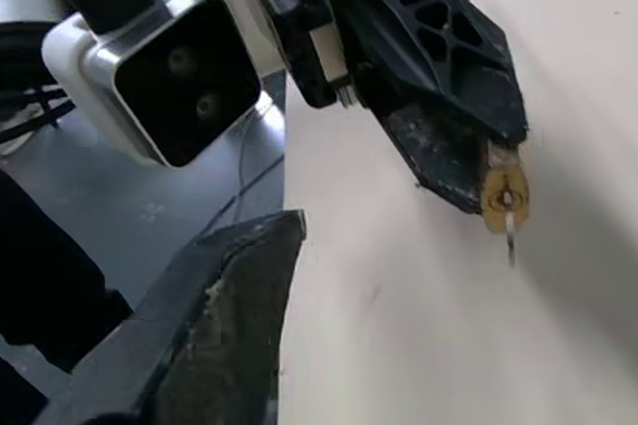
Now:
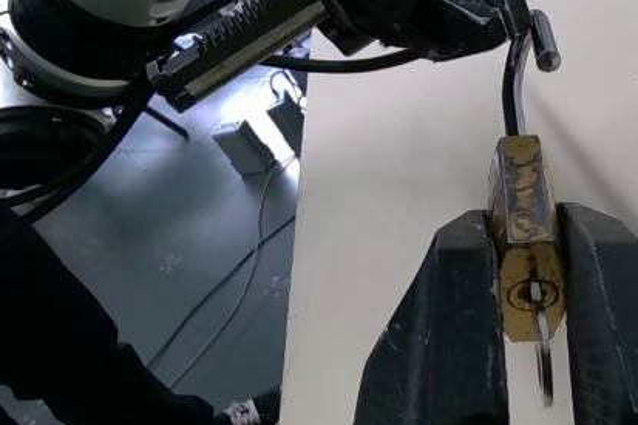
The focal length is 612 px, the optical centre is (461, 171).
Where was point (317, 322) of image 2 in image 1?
[303, 256]
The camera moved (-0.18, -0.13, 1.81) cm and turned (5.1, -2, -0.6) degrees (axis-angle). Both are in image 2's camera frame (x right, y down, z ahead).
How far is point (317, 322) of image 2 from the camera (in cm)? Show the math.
Same point in image 1: (303, 256)
Lens distortion: small
With the camera's turn undone = (303, 256) rotated by (-5.1, 2, 0.6) degrees = (322, 310)
Disparity in y = 310 - 322 = -12 px
Pixels from centre = 310 - 171 = 139 px
Depth = (focal length * move down - pixels from centre * move ahead) / disparity = (612 * (-0.13) - 139 * 1.81) / (-12) = (-79.56 - 251.59) / (-12) = -331.15 / (-12) = 27.6 cm
